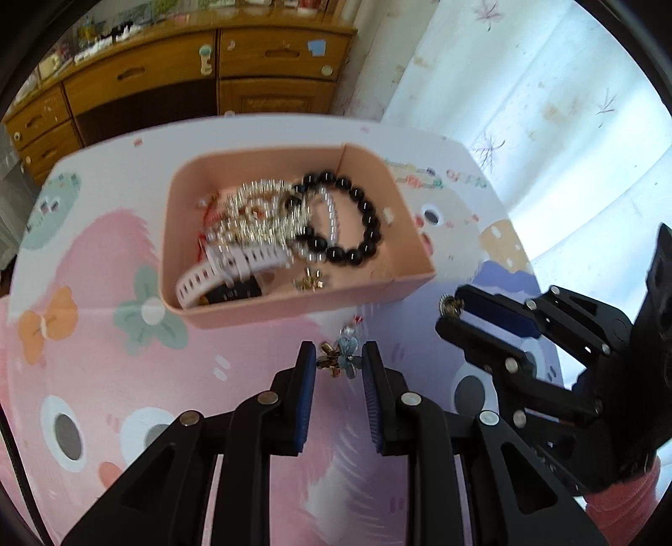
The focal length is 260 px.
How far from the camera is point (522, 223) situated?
11.58 inches

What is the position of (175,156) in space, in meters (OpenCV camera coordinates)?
(-0.171, -0.139, 0.214)

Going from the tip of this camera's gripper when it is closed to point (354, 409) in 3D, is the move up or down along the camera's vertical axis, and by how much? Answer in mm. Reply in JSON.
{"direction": "down", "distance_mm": 54}

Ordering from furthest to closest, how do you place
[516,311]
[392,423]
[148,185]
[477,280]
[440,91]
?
[440,91], [477,280], [148,185], [516,311], [392,423]

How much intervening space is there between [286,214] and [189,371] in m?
0.136

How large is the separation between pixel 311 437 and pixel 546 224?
0.364 m

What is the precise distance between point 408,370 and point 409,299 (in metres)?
0.060

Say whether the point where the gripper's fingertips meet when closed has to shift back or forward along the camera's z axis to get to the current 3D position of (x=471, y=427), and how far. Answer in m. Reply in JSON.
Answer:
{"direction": "back", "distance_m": 0.065}

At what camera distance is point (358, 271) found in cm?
20.8

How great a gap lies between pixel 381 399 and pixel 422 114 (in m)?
0.464

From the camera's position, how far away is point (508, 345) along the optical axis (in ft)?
0.356

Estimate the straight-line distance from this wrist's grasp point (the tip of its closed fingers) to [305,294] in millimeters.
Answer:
36

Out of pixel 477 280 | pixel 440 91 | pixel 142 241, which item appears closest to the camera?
pixel 142 241

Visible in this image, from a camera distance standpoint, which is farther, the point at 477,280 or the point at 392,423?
the point at 477,280

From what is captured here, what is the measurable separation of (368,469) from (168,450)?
15.2cm

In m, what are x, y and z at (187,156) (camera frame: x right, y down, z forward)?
(-0.156, -0.137, 0.217)

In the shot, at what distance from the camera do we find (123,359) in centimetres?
13.8

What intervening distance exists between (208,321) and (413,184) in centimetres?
25.2

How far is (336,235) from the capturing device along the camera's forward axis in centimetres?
21.0

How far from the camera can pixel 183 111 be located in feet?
1.774

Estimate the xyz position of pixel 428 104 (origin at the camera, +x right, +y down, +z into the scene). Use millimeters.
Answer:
(162, -311, 344)

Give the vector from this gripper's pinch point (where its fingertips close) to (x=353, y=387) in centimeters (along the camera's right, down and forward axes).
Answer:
(1.4, 3.9, 4.5)

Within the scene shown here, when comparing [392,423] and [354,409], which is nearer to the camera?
[392,423]

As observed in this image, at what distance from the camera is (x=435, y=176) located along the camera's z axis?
294 millimetres

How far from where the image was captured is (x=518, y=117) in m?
0.235

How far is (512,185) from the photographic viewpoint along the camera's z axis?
29.2cm
